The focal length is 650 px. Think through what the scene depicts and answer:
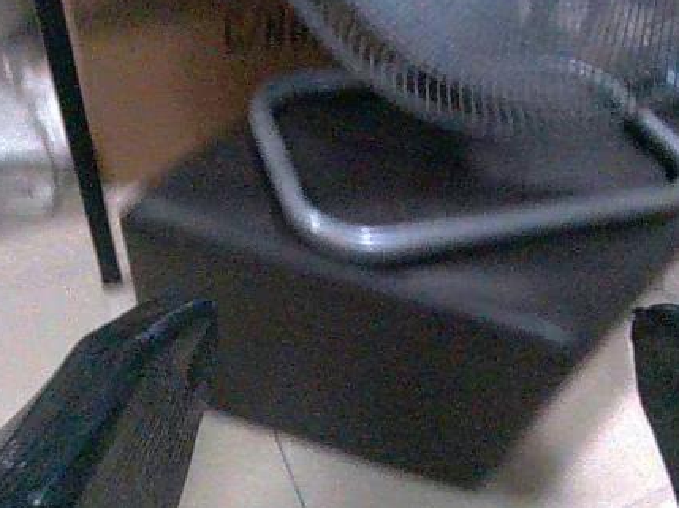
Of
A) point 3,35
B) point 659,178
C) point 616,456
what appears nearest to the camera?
point 659,178

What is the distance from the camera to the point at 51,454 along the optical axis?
6.3cm

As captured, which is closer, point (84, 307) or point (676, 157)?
point (676, 157)

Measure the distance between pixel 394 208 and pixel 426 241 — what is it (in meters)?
0.056

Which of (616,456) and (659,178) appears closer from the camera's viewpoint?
(659,178)

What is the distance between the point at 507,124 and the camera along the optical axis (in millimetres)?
504

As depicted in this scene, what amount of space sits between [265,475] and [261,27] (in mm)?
549

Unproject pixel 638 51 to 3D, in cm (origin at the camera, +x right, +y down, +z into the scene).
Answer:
(22.1, -14.9, 46.3)

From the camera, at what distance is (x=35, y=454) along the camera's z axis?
2.48 inches

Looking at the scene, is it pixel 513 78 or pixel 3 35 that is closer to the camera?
pixel 513 78

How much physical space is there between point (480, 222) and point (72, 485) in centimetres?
48.6

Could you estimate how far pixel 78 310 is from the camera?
0.835m

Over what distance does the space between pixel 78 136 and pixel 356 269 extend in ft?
1.186

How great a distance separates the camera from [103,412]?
0.068 meters

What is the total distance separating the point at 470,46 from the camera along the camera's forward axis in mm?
455

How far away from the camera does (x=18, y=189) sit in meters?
0.898

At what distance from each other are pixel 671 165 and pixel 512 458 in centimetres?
38.4

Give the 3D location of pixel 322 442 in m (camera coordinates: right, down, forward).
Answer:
(-0.020, 0.217, 0.738)

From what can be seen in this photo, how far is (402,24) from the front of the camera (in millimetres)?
443

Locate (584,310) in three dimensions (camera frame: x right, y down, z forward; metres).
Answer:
(0.202, 0.047, 0.519)

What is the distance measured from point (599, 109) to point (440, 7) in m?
0.159

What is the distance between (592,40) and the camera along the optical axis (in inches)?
17.87

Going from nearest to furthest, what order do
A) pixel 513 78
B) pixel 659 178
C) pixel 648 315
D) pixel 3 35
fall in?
pixel 648 315, pixel 513 78, pixel 659 178, pixel 3 35
